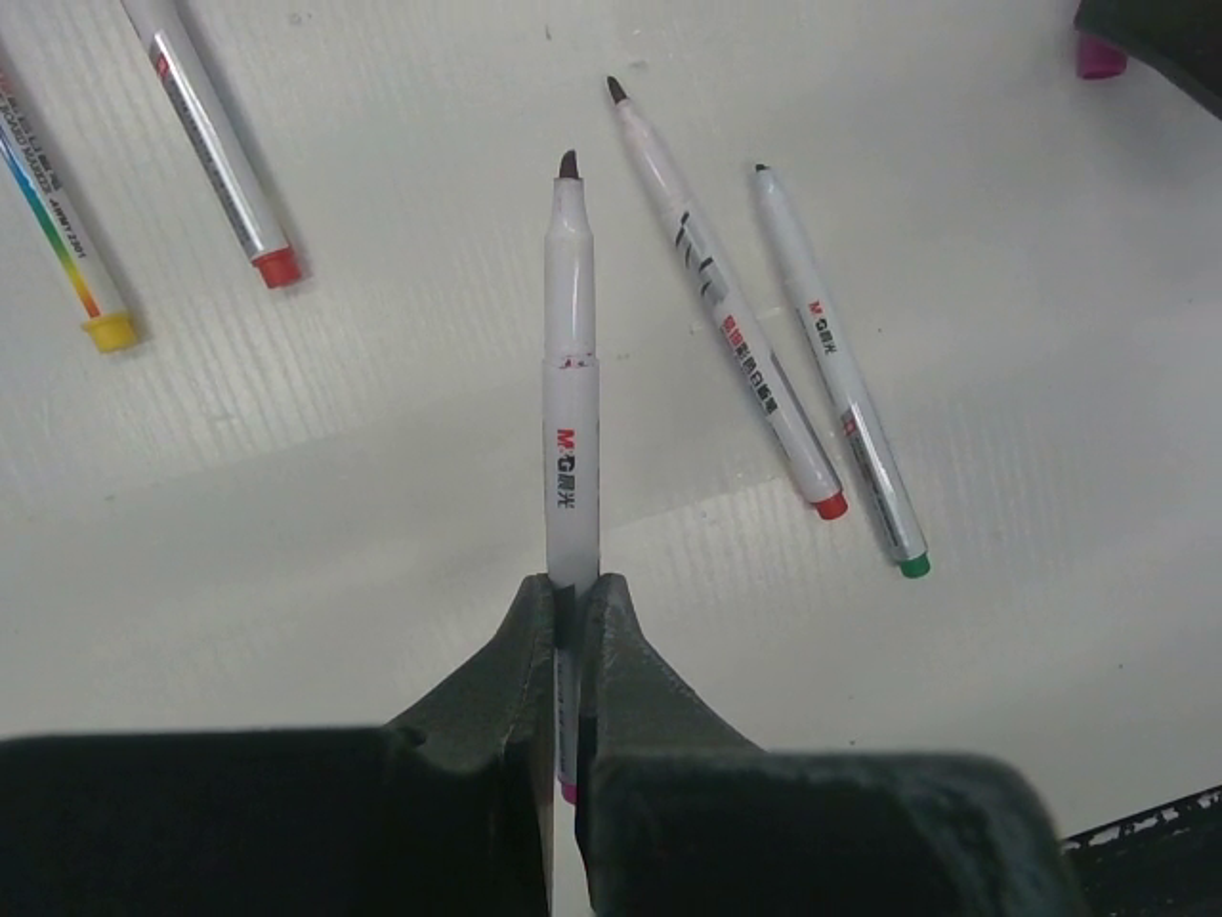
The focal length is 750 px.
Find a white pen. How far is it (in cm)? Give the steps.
Pixel: (791, 247)
Edge pixels: (758, 165), (919, 576)
Span in the image = sqrt((919 - 758)^2 + (576 - 165)^2) = 441 px
True span ≈ 12.9 cm
Distance from the camera = focal length * true span / span in the image = 750 * 12.9 / 441 = 21.9 cm
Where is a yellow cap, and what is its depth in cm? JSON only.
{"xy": [111, 333], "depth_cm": 17.9}
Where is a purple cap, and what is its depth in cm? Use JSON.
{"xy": [1100, 62], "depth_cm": 20.0}
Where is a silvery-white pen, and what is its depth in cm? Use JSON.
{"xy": [569, 363], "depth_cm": 12.2}
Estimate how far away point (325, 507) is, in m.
0.20
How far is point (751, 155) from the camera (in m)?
0.20
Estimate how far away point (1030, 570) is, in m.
0.24
